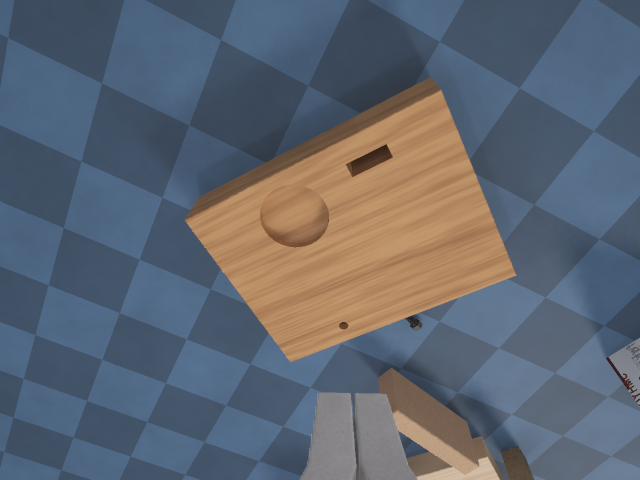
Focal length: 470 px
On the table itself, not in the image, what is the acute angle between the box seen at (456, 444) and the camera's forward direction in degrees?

53°

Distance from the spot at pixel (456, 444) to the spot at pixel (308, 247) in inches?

8 inches

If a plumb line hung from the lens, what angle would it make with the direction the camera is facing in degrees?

29°

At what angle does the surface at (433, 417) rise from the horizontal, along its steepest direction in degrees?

90°

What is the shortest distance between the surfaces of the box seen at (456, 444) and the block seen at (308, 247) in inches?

3 inches

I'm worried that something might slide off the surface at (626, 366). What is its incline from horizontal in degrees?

90°

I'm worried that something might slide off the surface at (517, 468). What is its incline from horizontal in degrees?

90°

